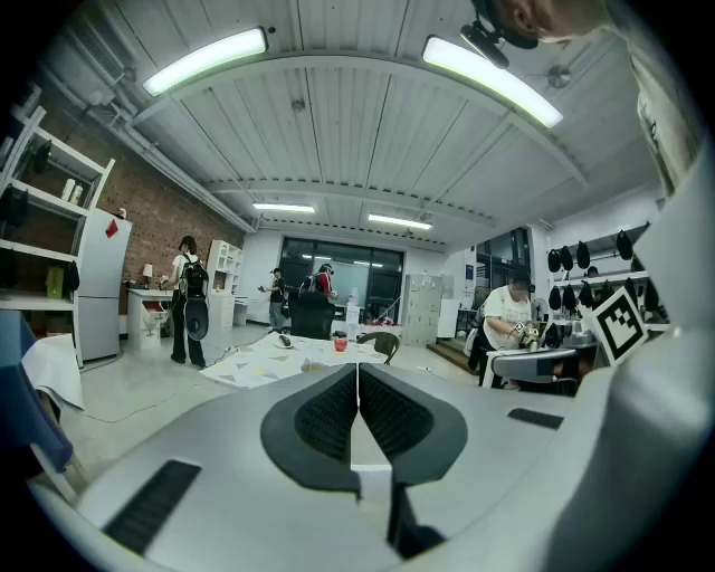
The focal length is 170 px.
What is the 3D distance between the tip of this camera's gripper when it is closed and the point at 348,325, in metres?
3.93

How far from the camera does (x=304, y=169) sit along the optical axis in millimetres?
2267

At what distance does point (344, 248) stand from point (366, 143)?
302.0 centimetres

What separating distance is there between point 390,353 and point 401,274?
3.04 metres

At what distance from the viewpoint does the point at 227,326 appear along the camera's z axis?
307.6 cm

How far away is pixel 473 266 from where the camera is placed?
15.356 feet

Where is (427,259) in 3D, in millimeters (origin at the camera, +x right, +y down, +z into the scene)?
(2063, -645, 4589)

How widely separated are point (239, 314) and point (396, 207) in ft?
14.37

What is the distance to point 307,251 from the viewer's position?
452.6cm

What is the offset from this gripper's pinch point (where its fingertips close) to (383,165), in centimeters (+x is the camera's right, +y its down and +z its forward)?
(39.4, -168.9, 197.2)

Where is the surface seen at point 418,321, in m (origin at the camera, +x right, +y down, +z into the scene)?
(1.584, 0.978, 4.027)

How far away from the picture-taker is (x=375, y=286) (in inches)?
180.42

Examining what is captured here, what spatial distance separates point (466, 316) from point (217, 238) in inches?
272.82

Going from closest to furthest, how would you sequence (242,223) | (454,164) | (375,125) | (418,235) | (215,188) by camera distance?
(375,125) < (454,164) < (215,188) < (242,223) < (418,235)

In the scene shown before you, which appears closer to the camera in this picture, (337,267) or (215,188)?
(215,188)

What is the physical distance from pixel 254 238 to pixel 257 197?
159.0 cm

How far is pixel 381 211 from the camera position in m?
3.38

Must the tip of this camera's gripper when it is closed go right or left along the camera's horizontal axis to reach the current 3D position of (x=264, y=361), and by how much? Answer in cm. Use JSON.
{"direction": "left", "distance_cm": 40.7}

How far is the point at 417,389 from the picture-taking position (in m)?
0.07

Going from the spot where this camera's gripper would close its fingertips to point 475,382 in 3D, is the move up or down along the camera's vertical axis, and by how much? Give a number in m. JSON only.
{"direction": "down", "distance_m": 1.442}

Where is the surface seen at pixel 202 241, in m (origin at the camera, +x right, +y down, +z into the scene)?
(-3.143, -0.835, 2.742)

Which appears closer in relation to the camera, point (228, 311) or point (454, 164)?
point (454, 164)

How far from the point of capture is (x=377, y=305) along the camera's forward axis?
454.1 centimetres

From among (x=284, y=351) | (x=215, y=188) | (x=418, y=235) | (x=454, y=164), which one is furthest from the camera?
(x=418, y=235)

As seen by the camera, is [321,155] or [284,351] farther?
[321,155]

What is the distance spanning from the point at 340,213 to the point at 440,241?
2.97m

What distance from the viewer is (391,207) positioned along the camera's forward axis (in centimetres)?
315.0
